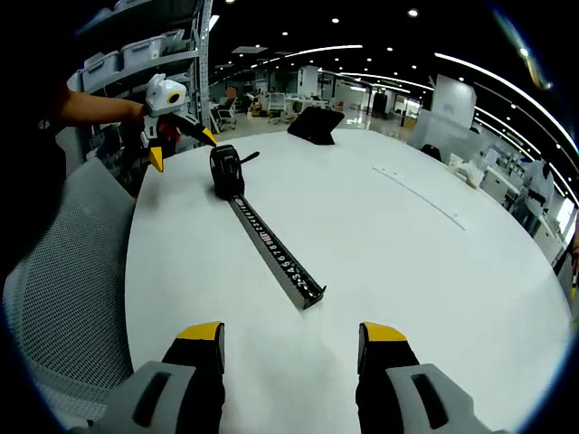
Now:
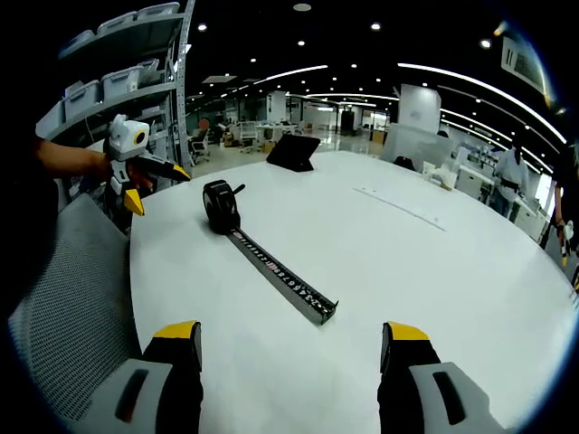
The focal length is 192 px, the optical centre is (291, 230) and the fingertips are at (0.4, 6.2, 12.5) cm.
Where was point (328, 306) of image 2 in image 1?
[315, 290]
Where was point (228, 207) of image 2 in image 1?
[231, 172]
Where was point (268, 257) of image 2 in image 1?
[264, 227]
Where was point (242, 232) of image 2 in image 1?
[243, 199]
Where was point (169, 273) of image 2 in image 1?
[166, 233]
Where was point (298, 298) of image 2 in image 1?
[285, 276]
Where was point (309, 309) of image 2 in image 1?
[294, 290]
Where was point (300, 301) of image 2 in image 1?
[286, 280]
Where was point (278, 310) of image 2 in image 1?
[262, 286]
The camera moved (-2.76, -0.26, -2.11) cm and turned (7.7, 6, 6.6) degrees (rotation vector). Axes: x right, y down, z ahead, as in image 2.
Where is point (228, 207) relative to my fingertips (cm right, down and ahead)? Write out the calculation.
In image 1: (231, 172)
Lens distortion: small
Corrected for the turn = (231, 172) rotated by (-7.7, -6, -6.6) degrees = (205, 206)
Disparity in x = 205 - 228 = -23 px
Pixels from centre = 205 - 291 = -86 px
Depth = (focal length · move right - pixels from centre · move ahead) / disparity = (192 · (-2.76) - (-86) · (-2.11)) / (-23) = (-529.92 - 181.46) / (-23) = -711.38 / (-23) = 30.9 cm
Right of the camera ≈ -10.5 cm
Down from the camera ≈ -3.8 cm
Offset = (right, down, depth) - fingertips = (-10.5, -3.8, 30.9) - (0.4, 6.2, 12.5) = (-10.9, -10.0, 18.4) cm
Between the fingers? no
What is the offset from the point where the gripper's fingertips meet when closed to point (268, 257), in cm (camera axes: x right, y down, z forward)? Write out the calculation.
In image 1: (264, 227)
Lens distortion: small
Corrected for the turn = (264, 227) rotated by (-7.7, -6, -6.6) degrees = (244, 257)
Disparity in x = 244 - 268 = -24 px
Pixels from centre = 244 - 291 = -47 px
Depth = (focal length · move right - pixels from centre · move ahead) / disparity = (192 · (-2.76) - (-47) · (-2.11)) / (-24) = (-529.92 - 99.17) / (-24) = -629.09 / (-24) = 26.2 cm
Right of the camera = (x - centre x) · depth / focal length = (268 - 291) · 26.2 / 192 = -3.1 cm
Down from the camera = (y - centre y) · depth / focal length = (257 - 230) · 26.2 / 192 = 3.7 cm
Offset = (right, down, depth) - fingertips = (-3.1, 3.7, 26.2) - (0.4, 6.2, 12.5) = (-3.5, -2.5, 13.7) cm
Between the fingers? no
